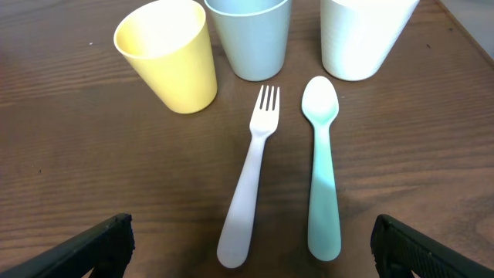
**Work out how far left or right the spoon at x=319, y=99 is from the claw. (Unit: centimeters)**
right by 6.8

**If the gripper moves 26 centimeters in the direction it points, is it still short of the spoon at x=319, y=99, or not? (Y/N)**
N

